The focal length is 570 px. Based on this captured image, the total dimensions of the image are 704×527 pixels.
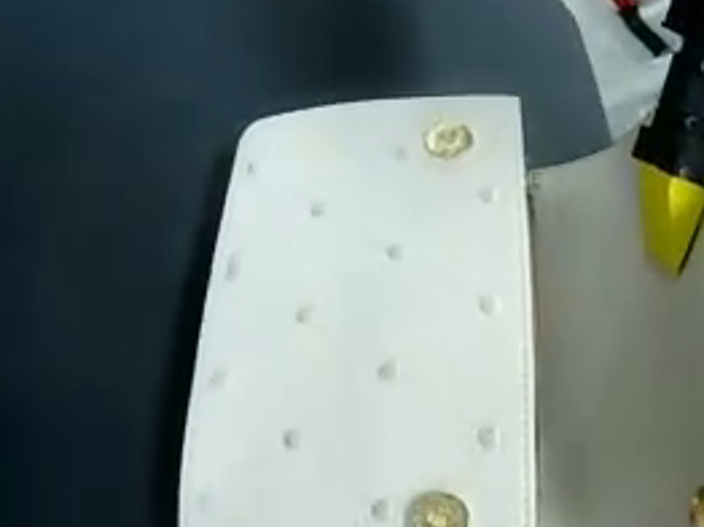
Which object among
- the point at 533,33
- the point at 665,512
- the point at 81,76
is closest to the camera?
the point at 665,512

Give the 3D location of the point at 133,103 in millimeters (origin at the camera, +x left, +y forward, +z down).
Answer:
(113, 271, -87)

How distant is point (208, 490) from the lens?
18.3cm

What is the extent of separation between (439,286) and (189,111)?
0.572ft

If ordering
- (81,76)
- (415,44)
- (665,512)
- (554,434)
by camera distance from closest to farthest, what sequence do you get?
(665,512) → (554,434) → (81,76) → (415,44)

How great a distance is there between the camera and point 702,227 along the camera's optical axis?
0.17 m

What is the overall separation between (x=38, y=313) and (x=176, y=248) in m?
0.07

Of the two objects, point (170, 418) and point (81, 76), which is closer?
point (170, 418)

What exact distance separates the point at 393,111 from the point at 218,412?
0.470ft

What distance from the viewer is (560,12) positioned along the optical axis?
61.2 centimetres

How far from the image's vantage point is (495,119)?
8.98 inches

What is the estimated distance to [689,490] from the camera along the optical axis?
0.473ft

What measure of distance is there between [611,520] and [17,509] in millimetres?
228

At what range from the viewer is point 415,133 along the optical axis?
9.23 inches

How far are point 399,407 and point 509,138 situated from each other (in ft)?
0.38

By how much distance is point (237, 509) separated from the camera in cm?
17.7

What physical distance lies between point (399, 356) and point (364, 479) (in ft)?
0.14

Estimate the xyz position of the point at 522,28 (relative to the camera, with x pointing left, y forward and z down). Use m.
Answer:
(-0.158, 0.532, -0.250)

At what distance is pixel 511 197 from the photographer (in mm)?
207

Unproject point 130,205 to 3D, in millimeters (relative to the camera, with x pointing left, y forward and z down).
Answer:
(103, 253, -32)

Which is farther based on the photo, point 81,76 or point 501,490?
point 81,76

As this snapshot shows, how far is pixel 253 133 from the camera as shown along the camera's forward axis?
264mm

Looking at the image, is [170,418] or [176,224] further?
[176,224]
